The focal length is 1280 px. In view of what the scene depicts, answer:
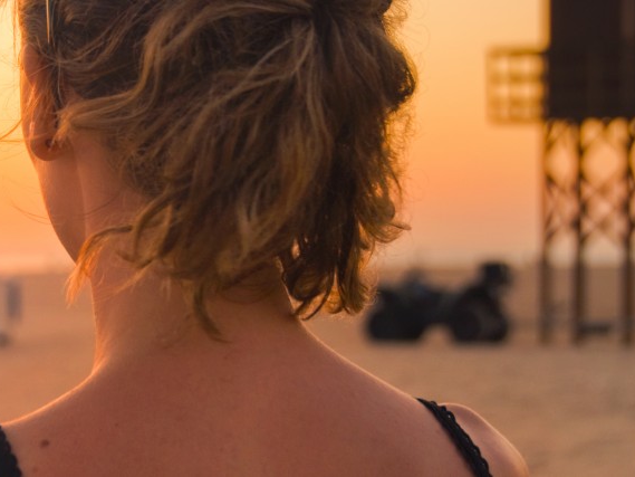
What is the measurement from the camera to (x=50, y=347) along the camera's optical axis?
19278mm

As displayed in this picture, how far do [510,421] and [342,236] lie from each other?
34.9 ft

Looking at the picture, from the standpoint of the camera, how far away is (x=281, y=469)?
115cm

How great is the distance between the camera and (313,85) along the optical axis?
1.11m

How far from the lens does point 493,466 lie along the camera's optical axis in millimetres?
1311

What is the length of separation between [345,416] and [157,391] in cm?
18

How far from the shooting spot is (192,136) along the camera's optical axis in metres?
1.06

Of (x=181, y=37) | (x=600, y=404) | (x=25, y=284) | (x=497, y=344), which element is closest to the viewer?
(x=181, y=37)

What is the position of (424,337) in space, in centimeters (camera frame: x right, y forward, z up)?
(180, 2217, -169)

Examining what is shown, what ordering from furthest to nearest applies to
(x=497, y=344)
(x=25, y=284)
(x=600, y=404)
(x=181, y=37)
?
(x=25, y=284) > (x=497, y=344) > (x=600, y=404) > (x=181, y=37)

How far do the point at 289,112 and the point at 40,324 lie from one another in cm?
2523

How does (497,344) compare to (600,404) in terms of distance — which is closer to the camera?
(600,404)

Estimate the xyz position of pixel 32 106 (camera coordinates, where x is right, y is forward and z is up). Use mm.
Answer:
(-272, 1208, 126)

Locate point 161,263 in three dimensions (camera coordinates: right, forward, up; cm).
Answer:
(-14, 111, -2)

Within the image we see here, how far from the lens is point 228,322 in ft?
3.83

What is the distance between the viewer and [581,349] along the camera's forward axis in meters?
19.0

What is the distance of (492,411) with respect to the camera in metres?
12.3

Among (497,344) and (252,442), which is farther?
(497,344)

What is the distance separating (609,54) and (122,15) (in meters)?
19.6

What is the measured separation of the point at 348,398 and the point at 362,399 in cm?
2

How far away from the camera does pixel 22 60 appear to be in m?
1.21

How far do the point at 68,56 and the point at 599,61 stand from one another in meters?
19.7
